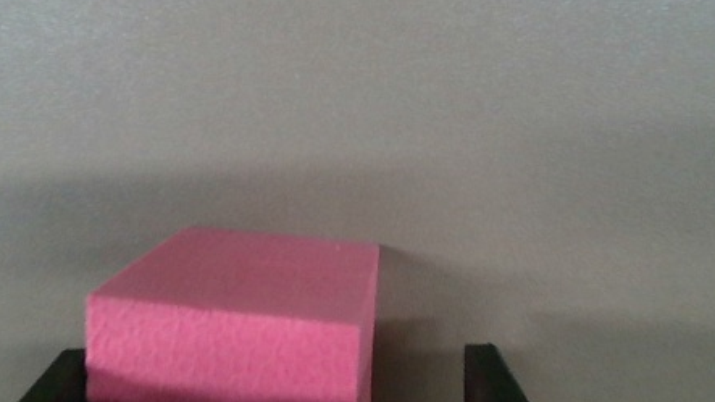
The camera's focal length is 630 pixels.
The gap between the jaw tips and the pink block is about 4 centimetres.
